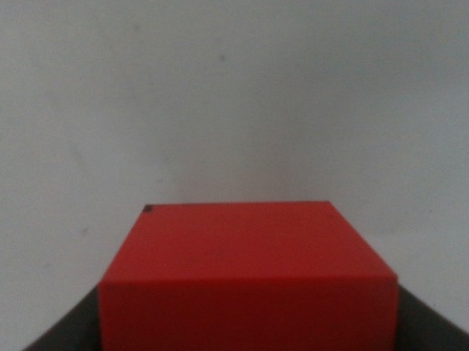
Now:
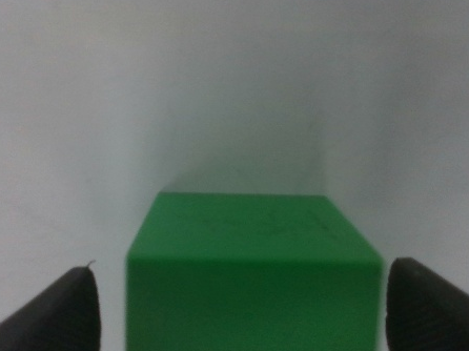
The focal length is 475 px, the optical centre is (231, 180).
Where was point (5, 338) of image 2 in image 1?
on the gripper
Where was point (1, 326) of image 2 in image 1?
on the gripper
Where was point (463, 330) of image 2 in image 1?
on the gripper
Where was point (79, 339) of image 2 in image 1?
on the gripper
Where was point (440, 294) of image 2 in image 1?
on the gripper
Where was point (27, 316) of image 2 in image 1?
on the gripper
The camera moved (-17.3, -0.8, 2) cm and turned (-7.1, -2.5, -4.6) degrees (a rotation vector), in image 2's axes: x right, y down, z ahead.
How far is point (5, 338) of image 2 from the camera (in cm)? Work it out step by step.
Same point in image 1: it moves with the camera, so can't triangulate
Depth by eye ≈ 8.3 cm
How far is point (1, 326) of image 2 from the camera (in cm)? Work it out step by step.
Same point in image 1: it moves with the camera, so can't triangulate
Depth by eye ≈ 8.8 cm
